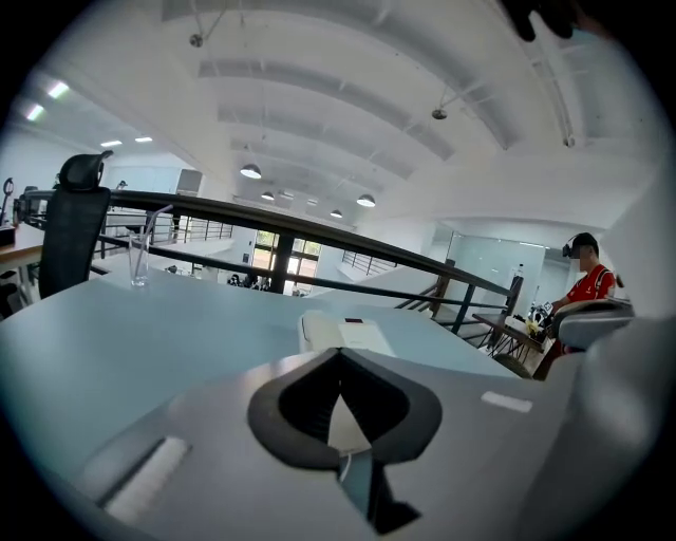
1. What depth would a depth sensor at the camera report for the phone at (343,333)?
approx. 0.27m
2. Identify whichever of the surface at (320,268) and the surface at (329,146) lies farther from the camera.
the surface at (320,268)
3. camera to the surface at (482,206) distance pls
approx. 2.40m
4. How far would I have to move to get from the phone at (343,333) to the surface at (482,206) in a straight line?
approx. 3.80m
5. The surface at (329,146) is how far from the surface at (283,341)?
approx. 5.08m
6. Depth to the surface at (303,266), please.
approx. 9.00m
